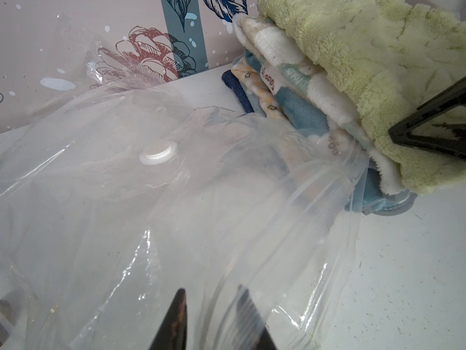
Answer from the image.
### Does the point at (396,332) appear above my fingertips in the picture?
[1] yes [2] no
[2] no

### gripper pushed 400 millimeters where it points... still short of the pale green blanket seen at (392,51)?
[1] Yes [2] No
[2] No

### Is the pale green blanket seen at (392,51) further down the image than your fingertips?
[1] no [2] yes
[1] no

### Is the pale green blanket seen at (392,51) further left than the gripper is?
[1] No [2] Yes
[1] No

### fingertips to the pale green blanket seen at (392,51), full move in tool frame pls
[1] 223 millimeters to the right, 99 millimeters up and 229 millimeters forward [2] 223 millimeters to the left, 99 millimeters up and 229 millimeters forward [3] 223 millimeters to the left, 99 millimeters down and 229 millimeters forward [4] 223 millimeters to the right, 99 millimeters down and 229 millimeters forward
[1] 223 millimeters to the right, 99 millimeters up and 229 millimeters forward

